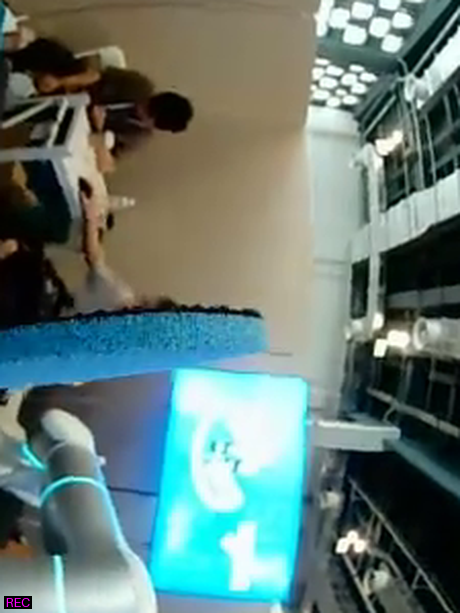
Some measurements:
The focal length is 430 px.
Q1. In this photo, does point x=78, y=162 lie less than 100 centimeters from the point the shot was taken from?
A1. no

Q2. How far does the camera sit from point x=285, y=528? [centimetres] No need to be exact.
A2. 171

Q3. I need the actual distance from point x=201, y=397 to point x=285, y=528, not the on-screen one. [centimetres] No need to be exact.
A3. 72

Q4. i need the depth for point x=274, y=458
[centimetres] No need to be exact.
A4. 185

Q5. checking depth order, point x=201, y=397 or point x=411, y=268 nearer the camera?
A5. point x=201, y=397

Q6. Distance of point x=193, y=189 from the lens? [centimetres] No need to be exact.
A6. 246

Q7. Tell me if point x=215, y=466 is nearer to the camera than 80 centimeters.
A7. no

